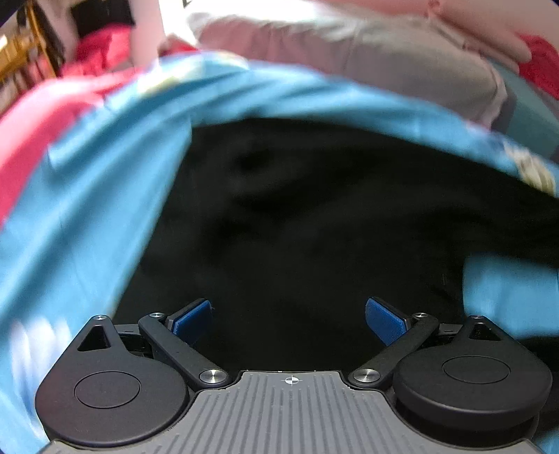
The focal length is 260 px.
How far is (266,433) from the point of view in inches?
1.72

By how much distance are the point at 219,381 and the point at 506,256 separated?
11.31 inches

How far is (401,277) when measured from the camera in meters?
0.188

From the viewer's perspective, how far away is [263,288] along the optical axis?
180 millimetres

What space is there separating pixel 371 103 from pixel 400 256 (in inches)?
8.17

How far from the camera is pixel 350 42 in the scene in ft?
1.825

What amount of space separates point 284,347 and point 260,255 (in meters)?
0.071

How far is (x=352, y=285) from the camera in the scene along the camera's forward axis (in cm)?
18.4

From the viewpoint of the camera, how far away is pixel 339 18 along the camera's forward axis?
0.610m

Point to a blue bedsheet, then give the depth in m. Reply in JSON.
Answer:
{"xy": [87, 195], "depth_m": 0.214}

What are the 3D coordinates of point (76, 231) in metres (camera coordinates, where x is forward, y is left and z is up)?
(0.201, 0.218, 0.007)

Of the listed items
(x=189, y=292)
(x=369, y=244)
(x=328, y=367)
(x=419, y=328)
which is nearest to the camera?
(x=419, y=328)

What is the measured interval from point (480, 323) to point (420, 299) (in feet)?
0.327

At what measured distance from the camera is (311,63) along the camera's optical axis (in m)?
0.629

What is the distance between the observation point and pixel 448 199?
21.8 centimetres

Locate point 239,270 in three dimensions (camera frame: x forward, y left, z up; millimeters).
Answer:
(186, 36, -24)

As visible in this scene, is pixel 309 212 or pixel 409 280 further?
pixel 309 212

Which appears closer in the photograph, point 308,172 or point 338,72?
point 308,172
